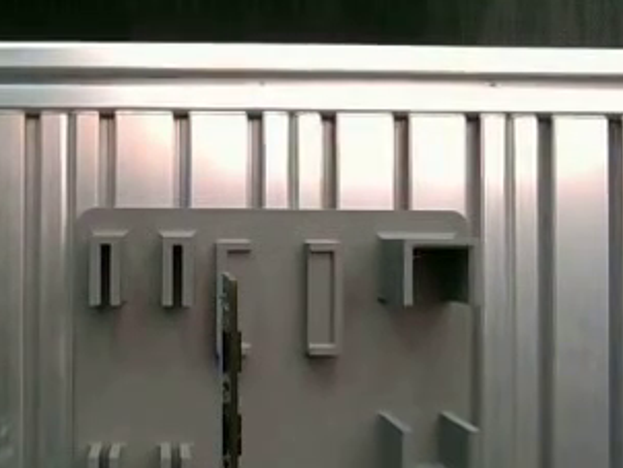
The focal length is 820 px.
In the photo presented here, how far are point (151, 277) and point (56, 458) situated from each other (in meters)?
0.110

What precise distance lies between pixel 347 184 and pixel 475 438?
0.474 feet

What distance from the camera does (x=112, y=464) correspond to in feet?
1.319

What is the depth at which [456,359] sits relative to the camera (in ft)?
1.502

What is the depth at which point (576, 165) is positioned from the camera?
1.569 feet

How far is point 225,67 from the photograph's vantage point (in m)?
0.440

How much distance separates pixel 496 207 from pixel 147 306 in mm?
198

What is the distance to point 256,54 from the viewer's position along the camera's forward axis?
0.443 meters

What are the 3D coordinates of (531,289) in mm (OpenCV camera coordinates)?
(118, 30, 472)

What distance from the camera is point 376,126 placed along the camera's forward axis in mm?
457

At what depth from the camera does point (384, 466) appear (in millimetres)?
441

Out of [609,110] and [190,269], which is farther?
[609,110]

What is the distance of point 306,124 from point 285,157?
0.070 feet

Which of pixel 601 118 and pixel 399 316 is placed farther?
pixel 601 118

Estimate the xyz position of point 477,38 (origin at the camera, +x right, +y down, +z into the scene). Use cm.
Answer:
(25.8, -31.2, 135.0)

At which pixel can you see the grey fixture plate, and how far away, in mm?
[345, 398], 445 mm

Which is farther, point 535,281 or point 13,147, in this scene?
point 535,281

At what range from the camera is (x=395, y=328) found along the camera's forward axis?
45.1cm
